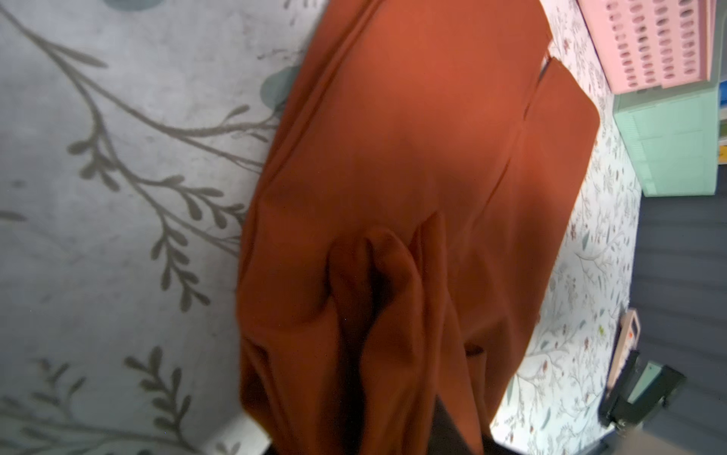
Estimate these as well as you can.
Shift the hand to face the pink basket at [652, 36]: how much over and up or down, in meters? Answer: 0.307 m to the right and 0.135 m up
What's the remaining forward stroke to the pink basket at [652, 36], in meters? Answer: around 0.263 m
